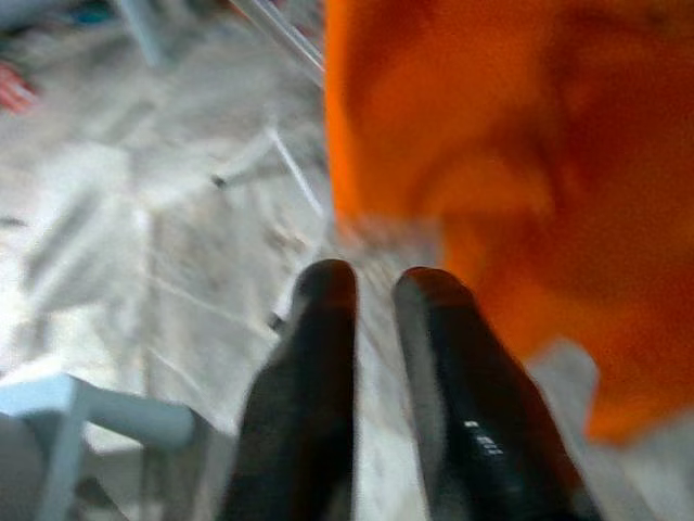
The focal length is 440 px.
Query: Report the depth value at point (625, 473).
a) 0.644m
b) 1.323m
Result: a
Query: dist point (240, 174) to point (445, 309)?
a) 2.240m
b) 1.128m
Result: b
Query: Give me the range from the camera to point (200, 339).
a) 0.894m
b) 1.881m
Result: a
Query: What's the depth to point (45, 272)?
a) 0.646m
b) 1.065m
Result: b
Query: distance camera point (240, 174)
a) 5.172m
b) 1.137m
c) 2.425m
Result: b
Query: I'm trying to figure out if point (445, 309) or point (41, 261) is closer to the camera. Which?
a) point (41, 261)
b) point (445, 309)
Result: b
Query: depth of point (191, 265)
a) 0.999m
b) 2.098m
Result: a
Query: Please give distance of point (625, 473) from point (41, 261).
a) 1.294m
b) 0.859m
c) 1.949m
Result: a
